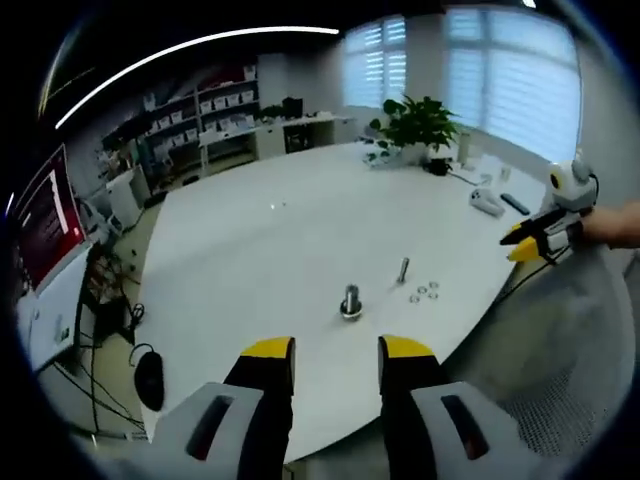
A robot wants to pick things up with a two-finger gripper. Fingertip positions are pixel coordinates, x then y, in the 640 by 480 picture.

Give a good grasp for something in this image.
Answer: [[338, 301], [364, 302]]

